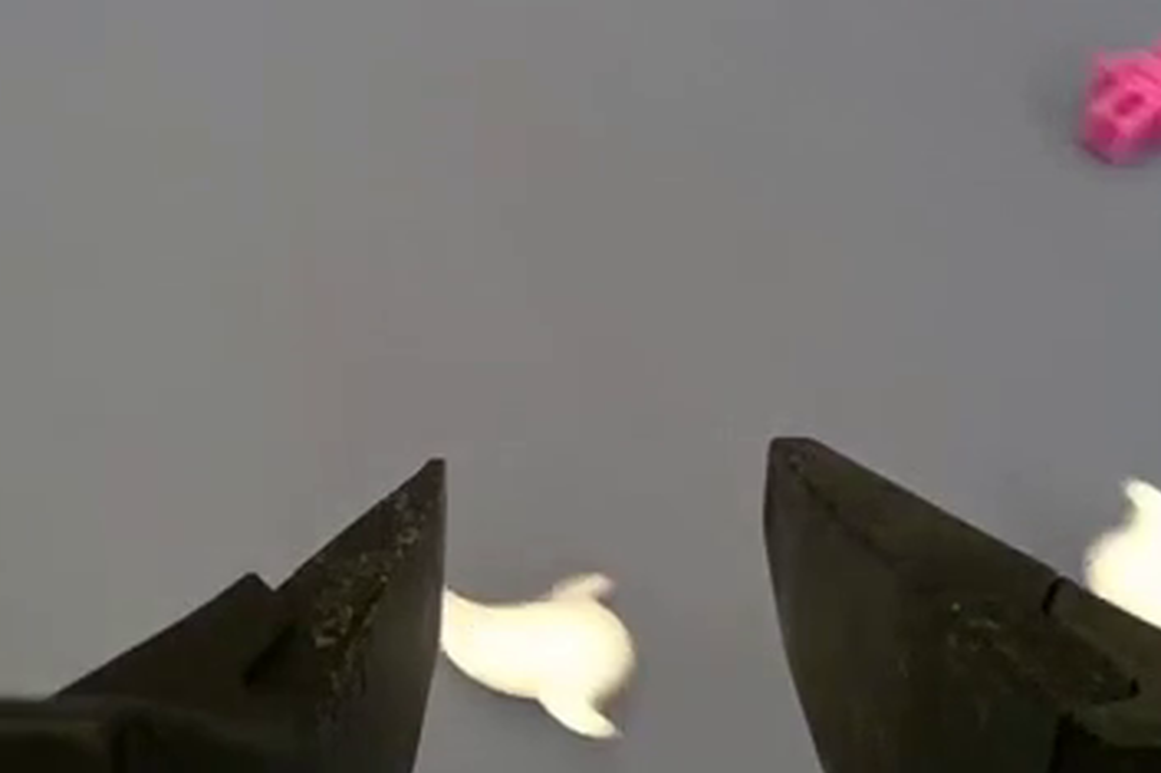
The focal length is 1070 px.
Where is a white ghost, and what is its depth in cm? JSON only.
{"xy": [544, 652], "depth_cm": 14.7}
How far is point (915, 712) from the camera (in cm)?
7.3
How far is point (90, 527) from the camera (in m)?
0.170
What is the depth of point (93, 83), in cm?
22.4
